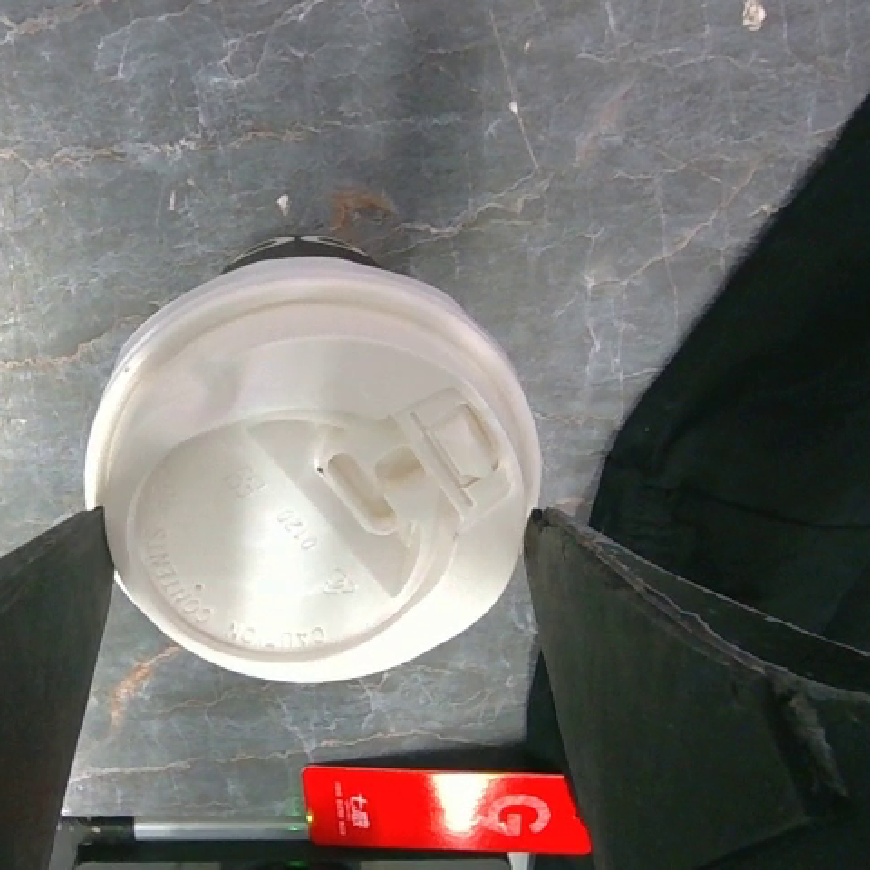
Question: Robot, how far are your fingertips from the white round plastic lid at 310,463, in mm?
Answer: The fingertips are 17mm from the white round plastic lid at 310,463.

